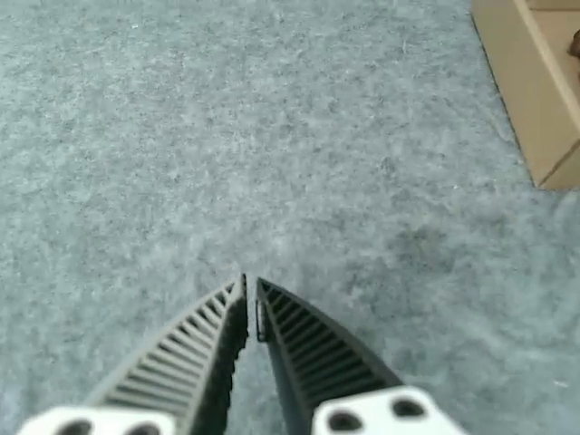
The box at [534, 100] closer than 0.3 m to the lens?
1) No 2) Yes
2
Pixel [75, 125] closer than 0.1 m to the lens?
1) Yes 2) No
2
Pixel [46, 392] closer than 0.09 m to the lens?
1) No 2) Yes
1
